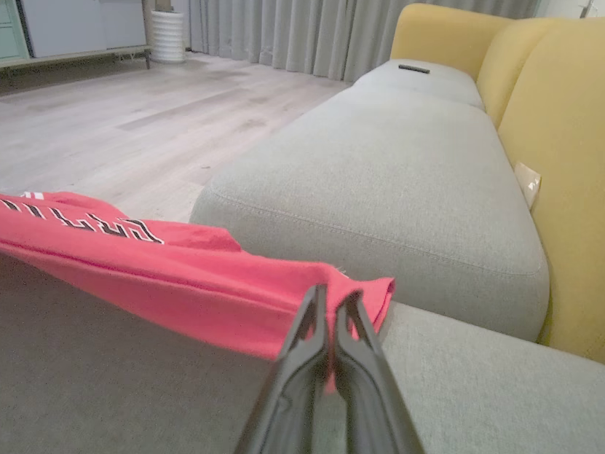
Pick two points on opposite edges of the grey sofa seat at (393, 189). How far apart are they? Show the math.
Physical span ≈ 49.8 cm
Opposite edges: (259, 145), (538, 237)
Apparent span = √((538 - 259)² + (237 - 145)²) = 294 px
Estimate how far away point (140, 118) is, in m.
1.76
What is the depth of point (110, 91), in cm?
209.0
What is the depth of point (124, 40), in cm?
237.3
